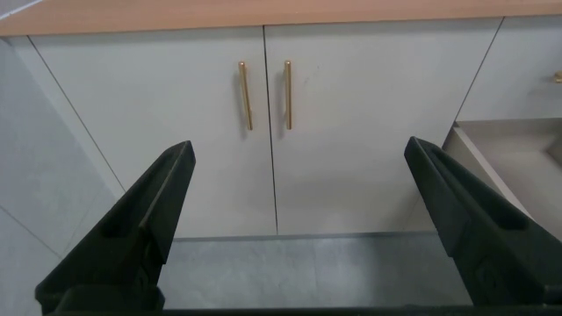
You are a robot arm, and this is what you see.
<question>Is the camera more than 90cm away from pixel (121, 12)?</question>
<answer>no</answer>
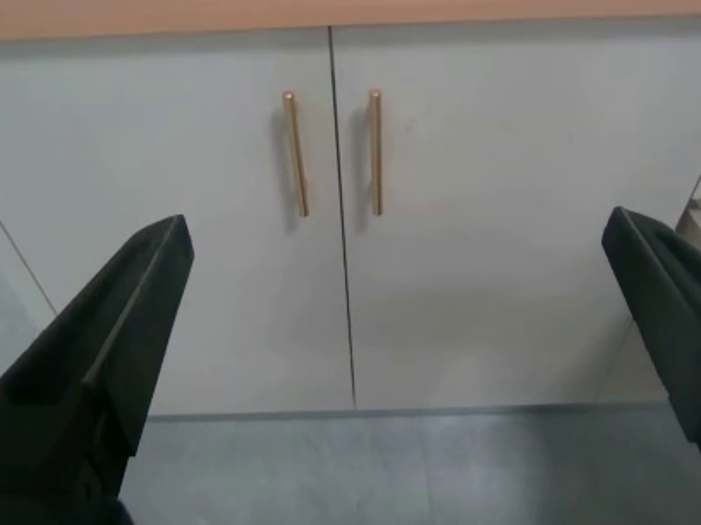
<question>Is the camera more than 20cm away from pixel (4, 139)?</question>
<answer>yes</answer>
